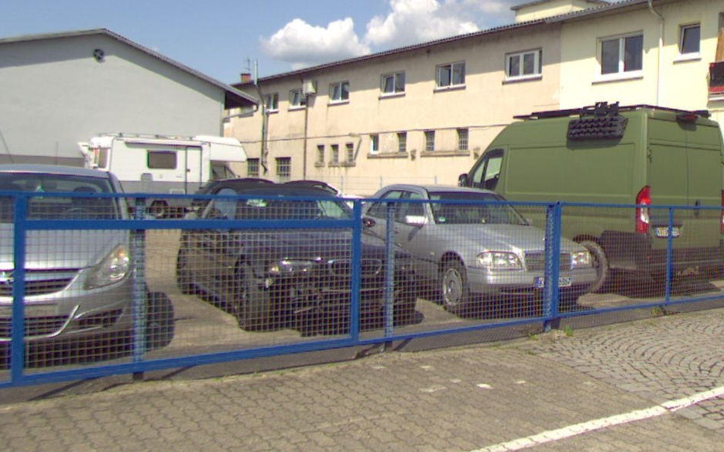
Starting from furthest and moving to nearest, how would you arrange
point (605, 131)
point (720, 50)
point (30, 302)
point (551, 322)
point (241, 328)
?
1. point (720, 50)
2. point (605, 131)
3. point (551, 322)
4. point (241, 328)
5. point (30, 302)

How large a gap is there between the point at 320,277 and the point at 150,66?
29268 mm

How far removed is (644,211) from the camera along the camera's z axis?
972 centimetres

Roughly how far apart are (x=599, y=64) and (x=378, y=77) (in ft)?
42.9

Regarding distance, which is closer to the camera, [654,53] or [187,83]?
[654,53]

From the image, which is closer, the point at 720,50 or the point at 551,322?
the point at 551,322

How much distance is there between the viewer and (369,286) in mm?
7419

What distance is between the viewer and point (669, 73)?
22.0 m

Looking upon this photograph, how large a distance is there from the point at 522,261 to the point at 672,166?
12.3 ft

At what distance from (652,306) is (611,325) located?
159 cm

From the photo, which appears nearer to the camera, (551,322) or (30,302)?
(30,302)

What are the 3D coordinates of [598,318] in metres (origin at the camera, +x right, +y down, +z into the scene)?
(2.63, 0.99, 8.29)

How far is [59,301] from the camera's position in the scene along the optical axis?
580 centimetres

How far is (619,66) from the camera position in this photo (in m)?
24.0

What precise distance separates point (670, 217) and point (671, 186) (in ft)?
1.33

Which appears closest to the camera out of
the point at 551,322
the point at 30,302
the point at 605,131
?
the point at 30,302

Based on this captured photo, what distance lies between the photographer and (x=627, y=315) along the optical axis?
8557 millimetres

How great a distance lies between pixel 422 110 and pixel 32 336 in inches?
1094

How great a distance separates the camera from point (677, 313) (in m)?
8.70

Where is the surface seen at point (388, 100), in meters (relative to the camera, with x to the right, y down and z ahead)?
(1.25, -5.48, 34.78)

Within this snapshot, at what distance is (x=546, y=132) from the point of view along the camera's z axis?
37.2 feet

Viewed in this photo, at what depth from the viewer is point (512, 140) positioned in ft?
39.2

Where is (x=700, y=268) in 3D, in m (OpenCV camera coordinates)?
(4.89, 0.59, 10.59)
